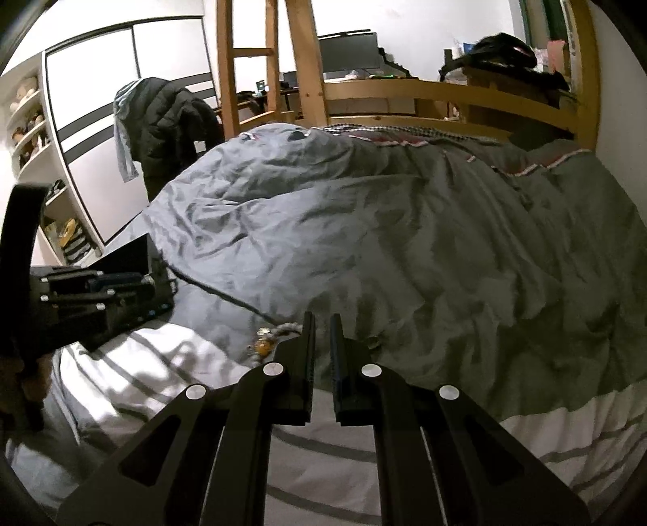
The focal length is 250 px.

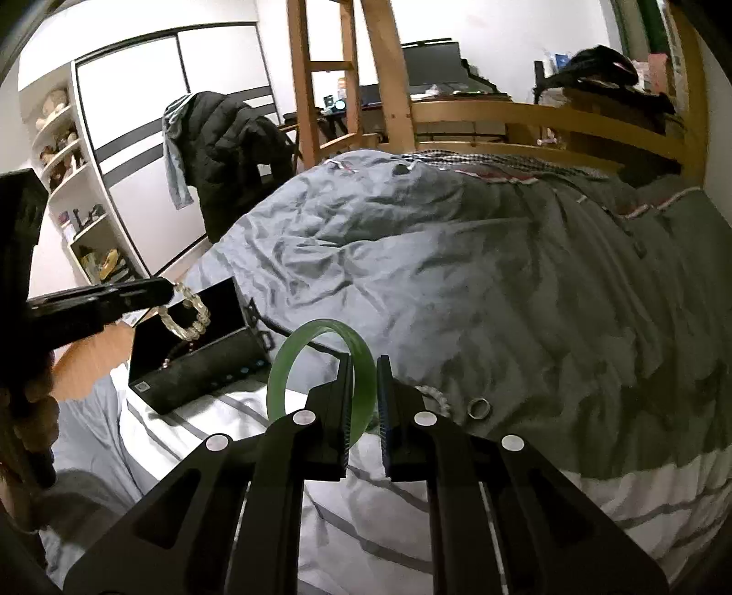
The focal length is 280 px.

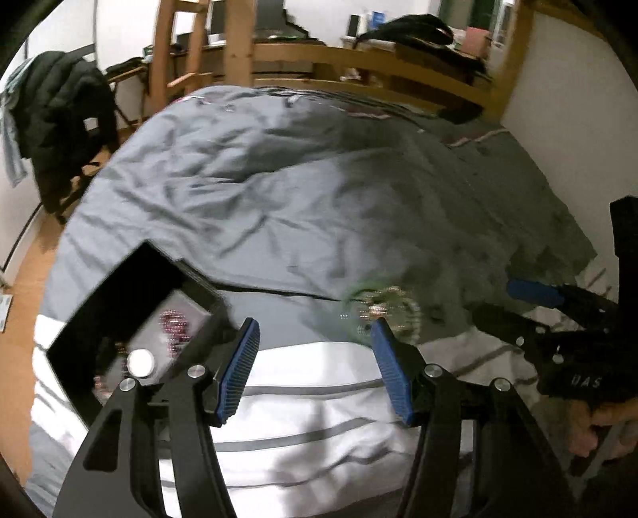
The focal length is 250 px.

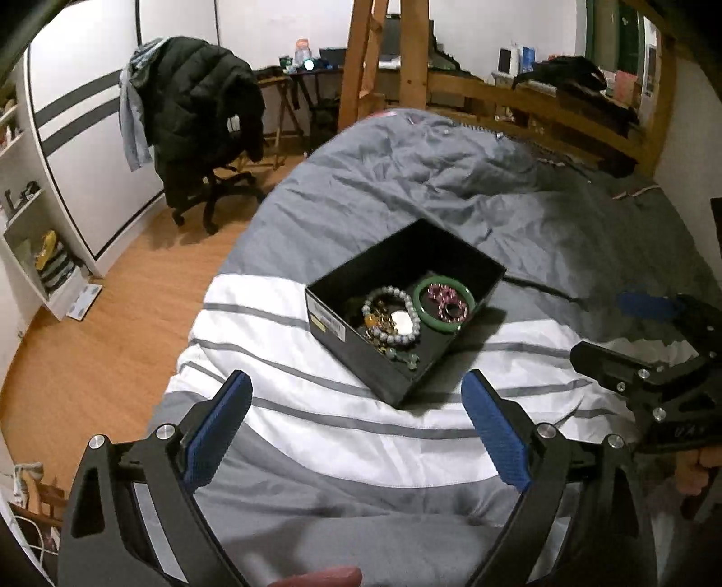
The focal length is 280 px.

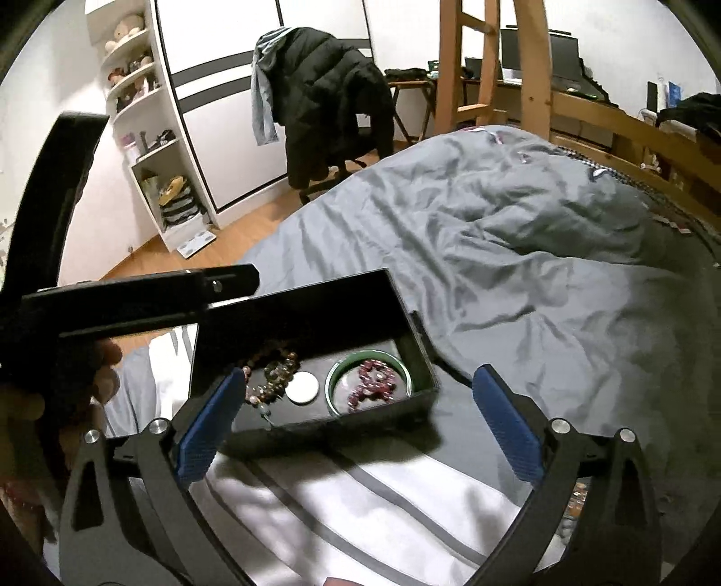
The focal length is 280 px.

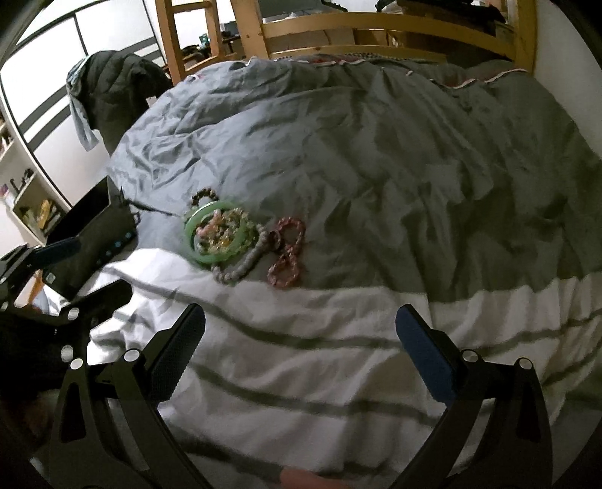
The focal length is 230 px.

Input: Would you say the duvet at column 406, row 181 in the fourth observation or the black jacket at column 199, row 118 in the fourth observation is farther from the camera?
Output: the black jacket
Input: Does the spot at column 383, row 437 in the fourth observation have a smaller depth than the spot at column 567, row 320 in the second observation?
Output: yes
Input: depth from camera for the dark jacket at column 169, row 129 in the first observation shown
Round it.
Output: ~100 cm
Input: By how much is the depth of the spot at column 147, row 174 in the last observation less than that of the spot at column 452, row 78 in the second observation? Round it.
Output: 108 cm
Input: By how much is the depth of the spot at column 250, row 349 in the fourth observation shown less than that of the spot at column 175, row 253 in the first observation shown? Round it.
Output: 9 cm
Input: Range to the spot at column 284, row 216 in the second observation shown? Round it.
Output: ~53 cm
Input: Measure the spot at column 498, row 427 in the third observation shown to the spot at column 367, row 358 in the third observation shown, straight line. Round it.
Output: ~18 cm
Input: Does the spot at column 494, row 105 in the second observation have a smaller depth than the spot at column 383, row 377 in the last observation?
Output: no
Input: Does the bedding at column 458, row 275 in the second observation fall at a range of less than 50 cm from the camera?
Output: yes
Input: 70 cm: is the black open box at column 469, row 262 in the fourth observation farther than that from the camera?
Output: no
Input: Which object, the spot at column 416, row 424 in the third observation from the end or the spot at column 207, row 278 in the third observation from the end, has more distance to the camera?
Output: the spot at column 207, row 278 in the third observation from the end
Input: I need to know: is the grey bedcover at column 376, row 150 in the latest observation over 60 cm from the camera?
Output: no
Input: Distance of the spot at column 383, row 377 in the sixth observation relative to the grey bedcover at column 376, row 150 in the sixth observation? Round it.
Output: ~24 cm
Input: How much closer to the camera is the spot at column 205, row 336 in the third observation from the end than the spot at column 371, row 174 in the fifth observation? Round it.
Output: 12 cm
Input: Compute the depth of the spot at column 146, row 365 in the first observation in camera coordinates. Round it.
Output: ~21 cm
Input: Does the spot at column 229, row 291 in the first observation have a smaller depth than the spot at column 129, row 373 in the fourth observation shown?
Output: yes
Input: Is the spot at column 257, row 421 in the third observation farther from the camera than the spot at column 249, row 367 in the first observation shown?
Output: no
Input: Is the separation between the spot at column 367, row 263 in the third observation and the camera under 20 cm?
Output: no
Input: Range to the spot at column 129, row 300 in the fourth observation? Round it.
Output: ~103 cm
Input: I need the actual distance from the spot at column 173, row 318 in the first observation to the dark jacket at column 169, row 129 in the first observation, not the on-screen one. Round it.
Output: ~123 cm
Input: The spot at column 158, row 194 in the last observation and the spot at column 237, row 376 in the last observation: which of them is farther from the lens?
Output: the spot at column 158, row 194 in the last observation
